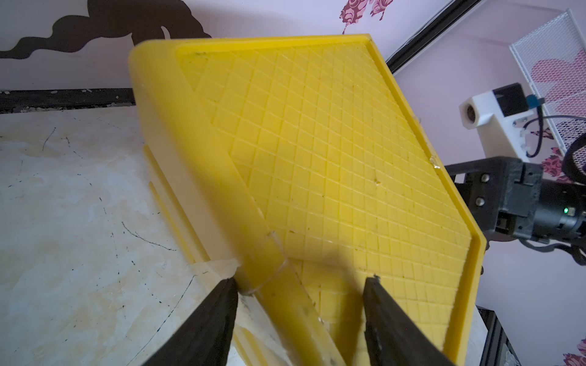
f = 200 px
How far from the camera would you say point [285, 273] is?
~0.072 metres
Tell me how far into the scene point [193, 165] sits, measured from the camera.
~0.075 metres
Check if point [127, 207] is closer to camera than point [358, 238]. (yes/no)
No
